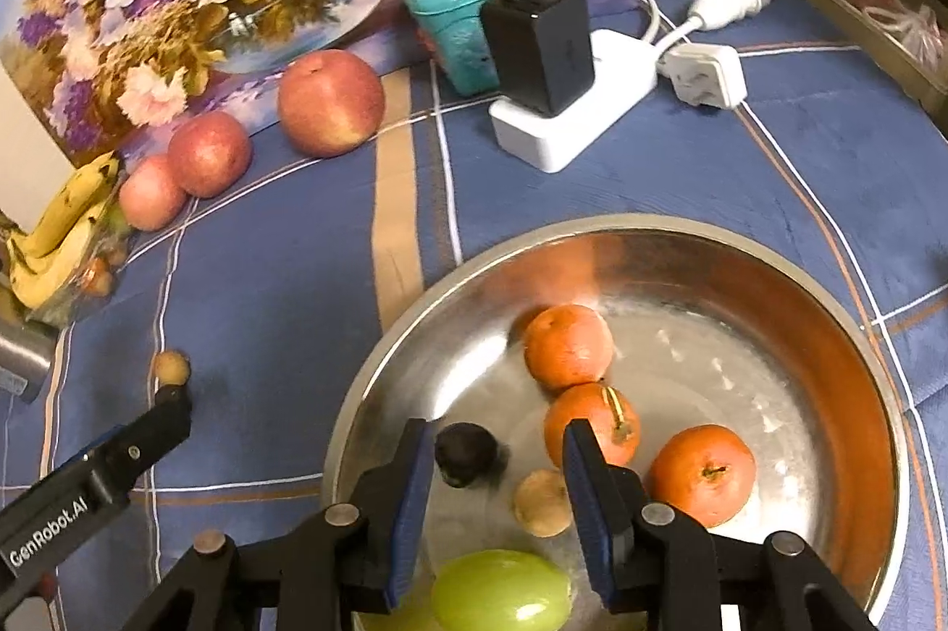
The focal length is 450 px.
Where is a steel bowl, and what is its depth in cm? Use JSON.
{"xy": [722, 331], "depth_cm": 17.7}
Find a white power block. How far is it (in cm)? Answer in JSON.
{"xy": [626, 64], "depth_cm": 23.2}
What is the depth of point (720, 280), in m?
0.173
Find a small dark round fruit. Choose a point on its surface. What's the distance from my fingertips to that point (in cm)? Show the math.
Where the fingertips would meet: at (496, 439), depth ≈ 12.9 cm
Small dark round fruit: at (465, 449), depth ≈ 16.9 cm
Ahead = object depth - fingertip depth = 16.9 - 12.9 = 4.0 cm
Right of the fingertips ≈ -1.2 cm
Down from the fingertips ≈ 1.5 cm
Distance = √(ahead² + right² + down²) = √(4.0² + (-1.2)² + 1.5²) = 4.4 cm
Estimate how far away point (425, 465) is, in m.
0.106
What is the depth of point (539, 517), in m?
0.151
